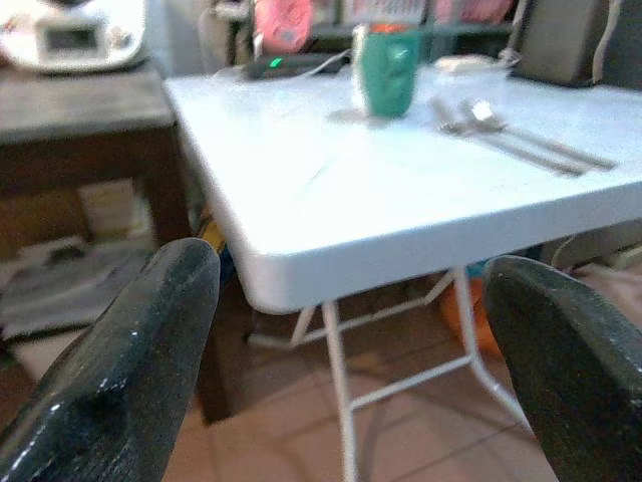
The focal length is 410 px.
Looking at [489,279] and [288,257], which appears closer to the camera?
[489,279]

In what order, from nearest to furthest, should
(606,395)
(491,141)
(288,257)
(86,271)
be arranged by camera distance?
(606,395)
(288,257)
(491,141)
(86,271)

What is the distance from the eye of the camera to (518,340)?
0.283 feet

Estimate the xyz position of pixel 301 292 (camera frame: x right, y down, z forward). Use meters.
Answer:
(-0.013, 0.031, 0.242)

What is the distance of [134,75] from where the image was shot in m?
0.815

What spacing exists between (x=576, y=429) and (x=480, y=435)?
981 mm

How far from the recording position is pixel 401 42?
440mm

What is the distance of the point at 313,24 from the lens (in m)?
0.919

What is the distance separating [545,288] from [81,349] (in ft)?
0.268

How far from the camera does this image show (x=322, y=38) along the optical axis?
0.940m

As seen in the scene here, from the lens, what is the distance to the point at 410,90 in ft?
1.560

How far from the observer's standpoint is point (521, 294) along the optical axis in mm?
85

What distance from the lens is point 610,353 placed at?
0.204 ft

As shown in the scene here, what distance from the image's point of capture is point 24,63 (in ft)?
2.564

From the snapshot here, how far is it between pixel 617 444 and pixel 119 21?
3.360 feet

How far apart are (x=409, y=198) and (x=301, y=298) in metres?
0.114

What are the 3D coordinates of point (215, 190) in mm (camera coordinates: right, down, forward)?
(-88, -40, 329)

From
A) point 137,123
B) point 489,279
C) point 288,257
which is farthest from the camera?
point 137,123

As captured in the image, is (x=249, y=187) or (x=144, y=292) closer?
(x=144, y=292)

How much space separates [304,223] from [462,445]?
83.7cm

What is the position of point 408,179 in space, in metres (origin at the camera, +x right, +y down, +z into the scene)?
(0.069, -0.049, 0.329)

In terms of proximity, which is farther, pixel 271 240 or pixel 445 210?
pixel 445 210

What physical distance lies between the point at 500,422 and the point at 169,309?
3.437 feet
